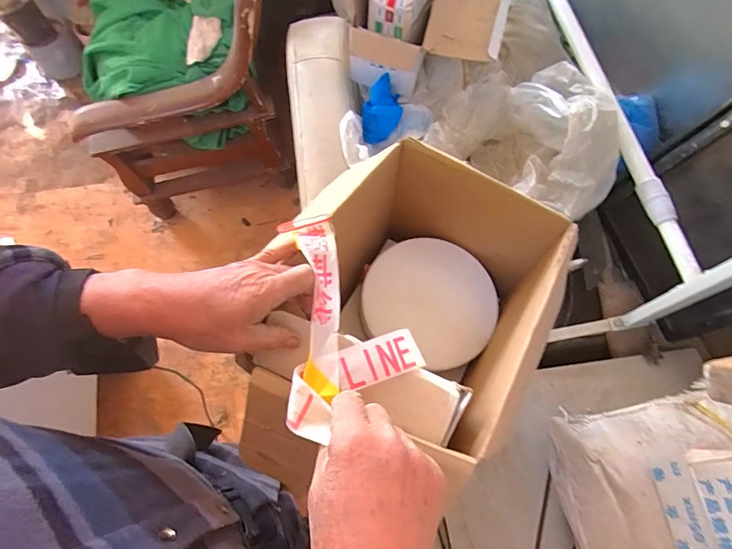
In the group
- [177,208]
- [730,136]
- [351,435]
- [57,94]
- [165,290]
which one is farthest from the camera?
[57,94]

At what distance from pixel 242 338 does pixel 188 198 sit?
1.399 metres

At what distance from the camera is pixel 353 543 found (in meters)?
0.231

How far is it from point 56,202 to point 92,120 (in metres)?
0.762

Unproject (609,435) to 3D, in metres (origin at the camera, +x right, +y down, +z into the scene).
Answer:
(0.339, 0.225, 0.584)

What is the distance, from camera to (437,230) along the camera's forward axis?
637 mm

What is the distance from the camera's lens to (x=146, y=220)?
64.88 inches

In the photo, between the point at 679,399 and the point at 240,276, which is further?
the point at 679,399

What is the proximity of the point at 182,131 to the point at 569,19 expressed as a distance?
3.602 ft

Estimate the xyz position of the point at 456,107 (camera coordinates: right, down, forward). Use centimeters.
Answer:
(18.5, -34.4, 86.4)

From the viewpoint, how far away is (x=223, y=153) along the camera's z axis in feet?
4.737

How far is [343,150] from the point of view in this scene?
31.98 inches

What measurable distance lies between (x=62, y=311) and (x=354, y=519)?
26.3 centimetres

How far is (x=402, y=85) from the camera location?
0.940 metres

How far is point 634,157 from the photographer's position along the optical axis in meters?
0.701

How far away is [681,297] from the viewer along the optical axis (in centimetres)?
62.6

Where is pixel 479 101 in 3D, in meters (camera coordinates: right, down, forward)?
(0.225, -0.341, 0.828)

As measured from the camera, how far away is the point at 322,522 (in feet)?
0.800

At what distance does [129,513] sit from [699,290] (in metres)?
0.708

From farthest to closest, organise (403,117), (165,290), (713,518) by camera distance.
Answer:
1. (403,117)
2. (713,518)
3. (165,290)

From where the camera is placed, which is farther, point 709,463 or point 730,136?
point 730,136

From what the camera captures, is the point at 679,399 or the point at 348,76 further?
the point at 348,76

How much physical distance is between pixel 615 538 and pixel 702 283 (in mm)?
357
